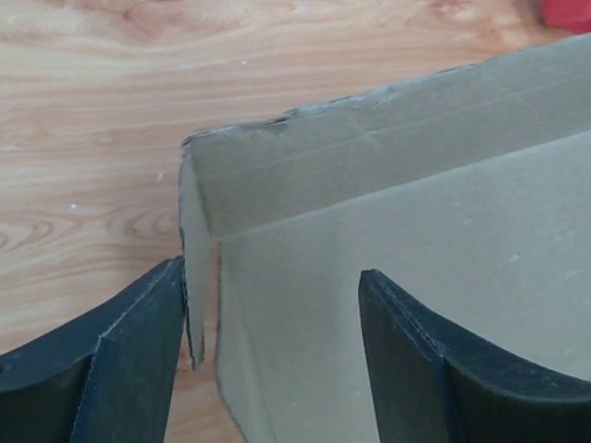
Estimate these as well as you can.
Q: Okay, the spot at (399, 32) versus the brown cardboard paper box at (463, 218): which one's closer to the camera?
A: the brown cardboard paper box at (463, 218)
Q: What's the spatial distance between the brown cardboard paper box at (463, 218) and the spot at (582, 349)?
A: ~14.1 cm
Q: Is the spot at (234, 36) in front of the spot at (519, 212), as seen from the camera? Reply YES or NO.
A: NO
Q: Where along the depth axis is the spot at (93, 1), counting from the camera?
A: ~40.3 cm
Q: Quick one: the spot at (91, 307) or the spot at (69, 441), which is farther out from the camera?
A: the spot at (91, 307)
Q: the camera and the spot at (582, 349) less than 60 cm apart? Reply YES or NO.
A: YES
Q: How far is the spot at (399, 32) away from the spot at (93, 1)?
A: ~27.9 cm
